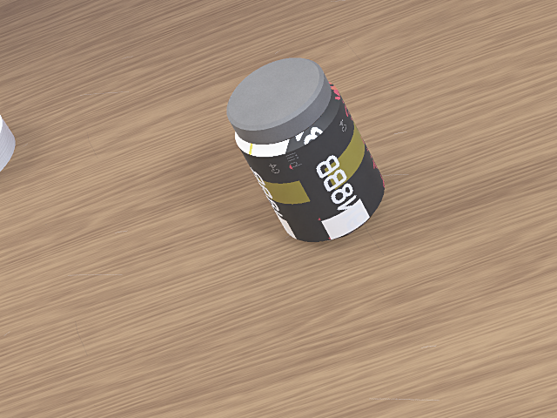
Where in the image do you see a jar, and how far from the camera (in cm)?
[305, 150], 115.6 cm

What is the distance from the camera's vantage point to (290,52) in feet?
4.479

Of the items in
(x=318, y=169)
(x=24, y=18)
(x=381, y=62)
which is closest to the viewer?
(x=318, y=169)

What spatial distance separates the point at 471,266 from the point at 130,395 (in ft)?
0.687

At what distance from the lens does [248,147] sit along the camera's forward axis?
1.170 m

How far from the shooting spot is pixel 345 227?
46.99 inches

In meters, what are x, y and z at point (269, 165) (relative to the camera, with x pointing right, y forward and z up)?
(-0.005, 1.166, 0.024)

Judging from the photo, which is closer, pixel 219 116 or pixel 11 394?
pixel 11 394

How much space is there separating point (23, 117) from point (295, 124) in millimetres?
348

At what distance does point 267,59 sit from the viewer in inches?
53.94

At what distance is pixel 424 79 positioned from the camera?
128.4 cm

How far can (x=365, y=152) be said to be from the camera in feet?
3.917

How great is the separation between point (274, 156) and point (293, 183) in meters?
0.022

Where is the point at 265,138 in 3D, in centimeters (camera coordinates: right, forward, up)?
(-0.7, 115.4, 3.9)

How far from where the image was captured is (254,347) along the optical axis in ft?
3.828

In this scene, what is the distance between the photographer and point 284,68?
1181mm

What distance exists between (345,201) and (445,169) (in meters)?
0.069
